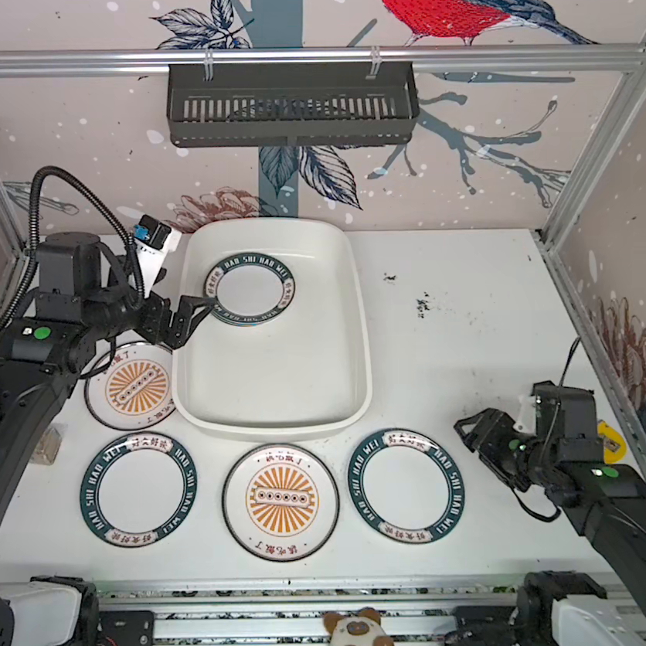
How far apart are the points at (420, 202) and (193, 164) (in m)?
0.491
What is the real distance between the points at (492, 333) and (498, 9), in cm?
56.9
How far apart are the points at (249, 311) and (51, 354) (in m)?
0.582
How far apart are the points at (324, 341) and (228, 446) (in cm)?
27.0
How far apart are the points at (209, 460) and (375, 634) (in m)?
0.337
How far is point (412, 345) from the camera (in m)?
1.080
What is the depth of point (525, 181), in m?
1.174
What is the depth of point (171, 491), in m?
0.886
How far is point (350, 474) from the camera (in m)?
0.884
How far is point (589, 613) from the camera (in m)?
0.609
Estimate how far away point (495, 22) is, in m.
0.924
